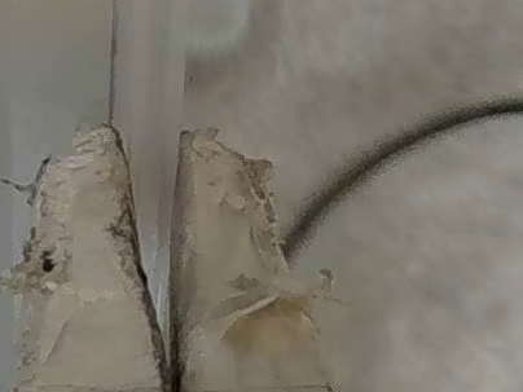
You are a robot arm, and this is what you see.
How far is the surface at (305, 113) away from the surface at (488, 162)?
10.1 centimetres
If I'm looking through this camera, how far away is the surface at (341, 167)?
43.1 centimetres
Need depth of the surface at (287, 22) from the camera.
39.0 centimetres
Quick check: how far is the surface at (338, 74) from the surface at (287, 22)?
3.6 centimetres
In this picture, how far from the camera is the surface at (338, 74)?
40.7 centimetres
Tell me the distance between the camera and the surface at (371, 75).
41.2 centimetres
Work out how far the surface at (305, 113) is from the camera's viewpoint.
41.3 centimetres
